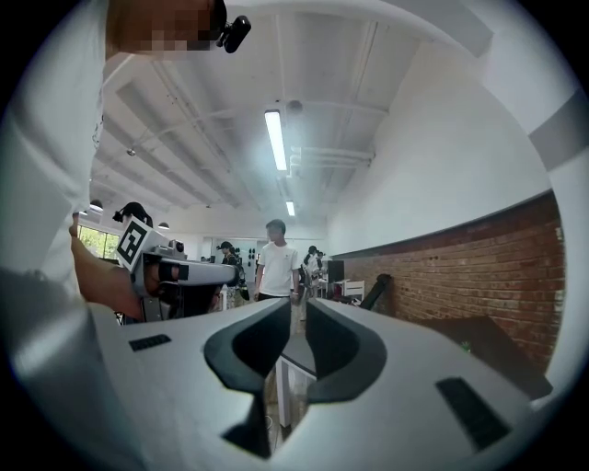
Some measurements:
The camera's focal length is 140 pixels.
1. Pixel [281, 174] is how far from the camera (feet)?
Around 8.7 feet.
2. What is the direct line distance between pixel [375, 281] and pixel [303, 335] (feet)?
roughly 6.1 feet
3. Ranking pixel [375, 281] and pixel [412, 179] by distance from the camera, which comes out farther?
Probably pixel [375, 281].
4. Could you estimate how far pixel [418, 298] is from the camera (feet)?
Its depth is about 3.7 feet.
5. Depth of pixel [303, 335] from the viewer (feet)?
About 2.5 feet.
